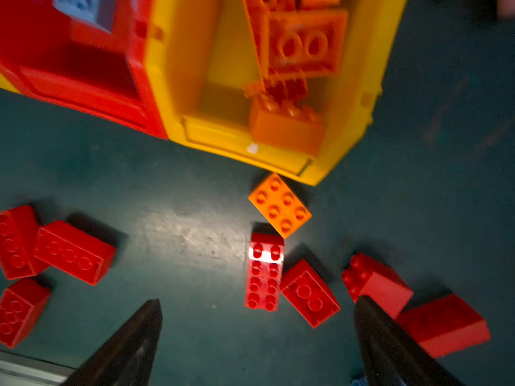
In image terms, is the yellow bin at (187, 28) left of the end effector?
yes
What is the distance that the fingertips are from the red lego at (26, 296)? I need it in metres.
0.272m
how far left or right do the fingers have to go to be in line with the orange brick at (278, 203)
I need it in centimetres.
2.8cm to the right
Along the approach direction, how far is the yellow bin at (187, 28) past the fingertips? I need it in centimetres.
10.0cm
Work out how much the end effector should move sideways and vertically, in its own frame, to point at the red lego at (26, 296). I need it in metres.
0.228m to the left / 0.113m down
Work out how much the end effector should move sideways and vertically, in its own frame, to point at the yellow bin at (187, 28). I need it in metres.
0.035m to the left / 0.106m up
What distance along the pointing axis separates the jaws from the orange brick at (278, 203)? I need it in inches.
4.1in
